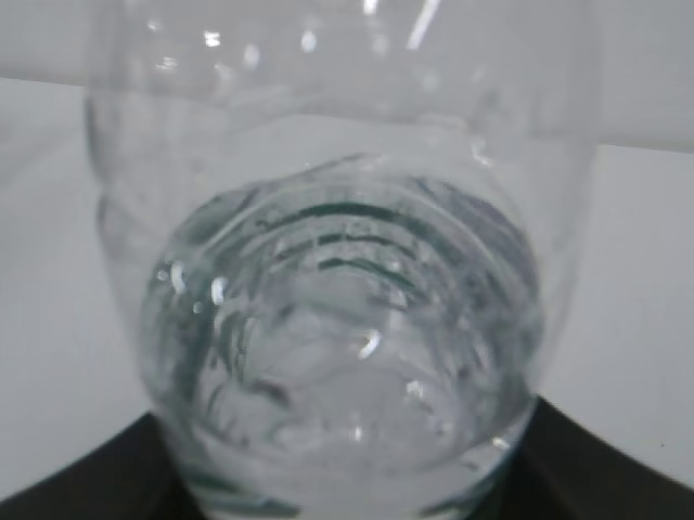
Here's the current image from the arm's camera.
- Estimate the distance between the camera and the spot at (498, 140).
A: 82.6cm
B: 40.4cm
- B
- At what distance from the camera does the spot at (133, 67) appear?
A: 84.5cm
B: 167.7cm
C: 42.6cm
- C
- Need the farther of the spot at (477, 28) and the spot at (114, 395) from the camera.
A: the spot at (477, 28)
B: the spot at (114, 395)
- A
